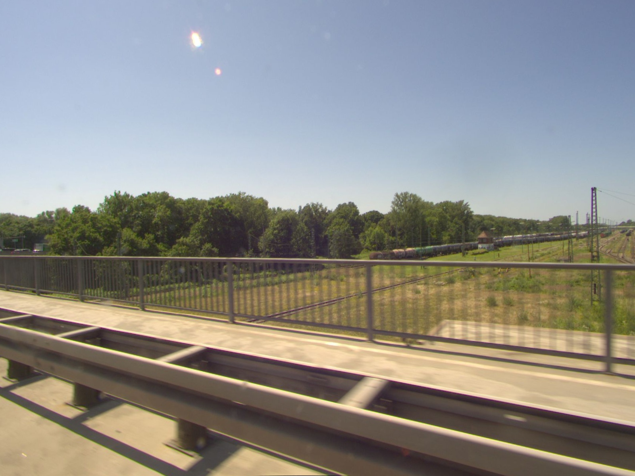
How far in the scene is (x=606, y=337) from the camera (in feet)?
109

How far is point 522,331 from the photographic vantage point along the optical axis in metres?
38.1

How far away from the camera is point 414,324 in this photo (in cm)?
4212

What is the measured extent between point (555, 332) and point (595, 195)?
21256 mm

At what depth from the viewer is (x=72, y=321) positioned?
21.1 ft

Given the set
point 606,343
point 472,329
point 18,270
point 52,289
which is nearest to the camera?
point 52,289

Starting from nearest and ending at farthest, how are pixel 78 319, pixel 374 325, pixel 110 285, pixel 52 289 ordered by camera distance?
1. pixel 78 319
2. pixel 110 285
3. pixel 52 289
4. pixel 374 325

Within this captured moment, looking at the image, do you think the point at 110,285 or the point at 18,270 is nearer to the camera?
the point at 110,285

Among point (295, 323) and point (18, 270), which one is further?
point (295, 323)

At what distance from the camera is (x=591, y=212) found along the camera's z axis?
4739cm

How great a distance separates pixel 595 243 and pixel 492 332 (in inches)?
789

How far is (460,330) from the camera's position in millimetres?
39418

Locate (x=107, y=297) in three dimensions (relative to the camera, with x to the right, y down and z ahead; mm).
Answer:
(-4386, 1192, 7949)

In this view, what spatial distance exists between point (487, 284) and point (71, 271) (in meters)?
75.5

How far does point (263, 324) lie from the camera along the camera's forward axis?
145ft

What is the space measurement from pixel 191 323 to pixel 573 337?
3778 centimetres

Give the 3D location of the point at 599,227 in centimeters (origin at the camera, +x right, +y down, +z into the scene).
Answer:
(3301, -112, 4724)

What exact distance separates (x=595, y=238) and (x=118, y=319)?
5468 cm

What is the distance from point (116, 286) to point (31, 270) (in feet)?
14.2

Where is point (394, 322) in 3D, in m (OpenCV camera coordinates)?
(8.38, 8.88, 42.94)

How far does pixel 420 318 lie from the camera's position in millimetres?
45106

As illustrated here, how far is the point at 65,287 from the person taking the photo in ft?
29.5
